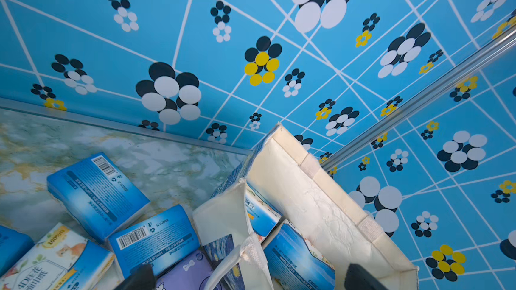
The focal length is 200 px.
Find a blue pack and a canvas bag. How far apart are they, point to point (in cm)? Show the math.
Blue pack: at (96, 193), depth ≈ 34.3 cm
Canvas bag: at (281, 169), depth ≈ 39.3 cm
Offset in the image plane ≈ 32.9 cm
Depth offset = 39.3 - 34.3 = 5.0 cm
Distance = sqrt(offset in the image plane^2 + depth offset^2) = sqrt(32.9^2 + 5.0^2) = 33.3 cm
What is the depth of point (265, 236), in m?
0.394
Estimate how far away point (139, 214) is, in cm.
39.2
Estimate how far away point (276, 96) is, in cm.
58.0
